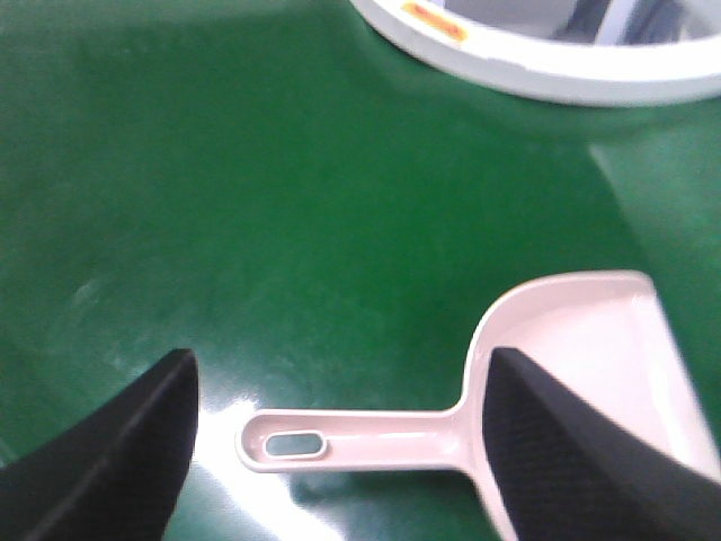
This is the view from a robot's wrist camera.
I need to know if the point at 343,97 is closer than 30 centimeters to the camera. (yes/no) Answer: no
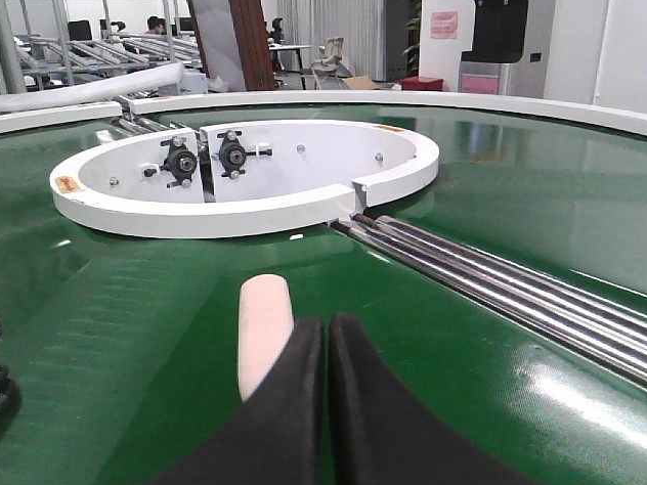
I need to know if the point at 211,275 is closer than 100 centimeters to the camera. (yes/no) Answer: yes
